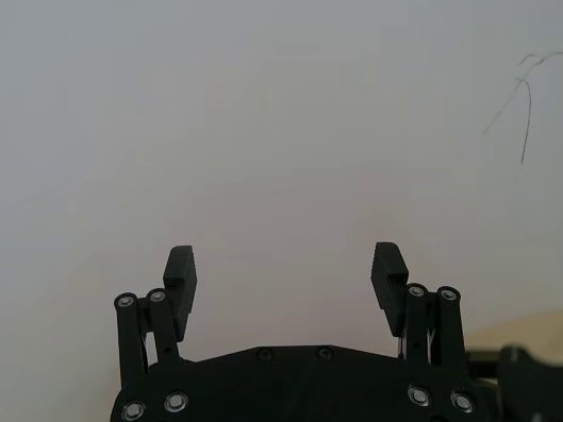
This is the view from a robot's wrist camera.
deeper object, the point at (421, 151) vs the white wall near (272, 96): the point at (421, 151)
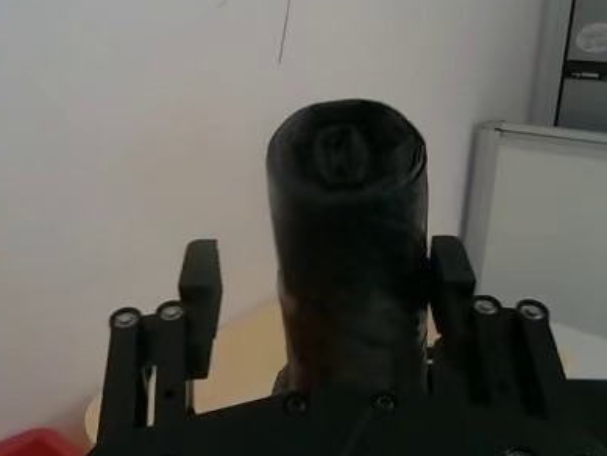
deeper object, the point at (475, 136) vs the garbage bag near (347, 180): the point at (475, 136)
